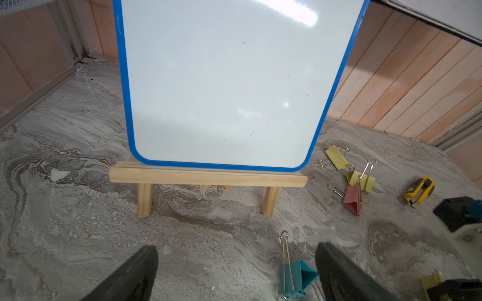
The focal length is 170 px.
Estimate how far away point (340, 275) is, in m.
0.066
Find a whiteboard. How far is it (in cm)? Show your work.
Location: (231, 69)
Opposite edges: (122, 85), (336, 85)
Apparent size = 336 - 122 = 214 px
Physical size: about 20.7 cm
Depth = focal length * physical size / apparent size = 170 * 20.7 / 214 = 16.4 cm
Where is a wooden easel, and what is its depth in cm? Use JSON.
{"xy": [126, 171], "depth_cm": 16.5}
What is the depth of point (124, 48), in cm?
13.4
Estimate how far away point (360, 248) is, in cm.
27.4
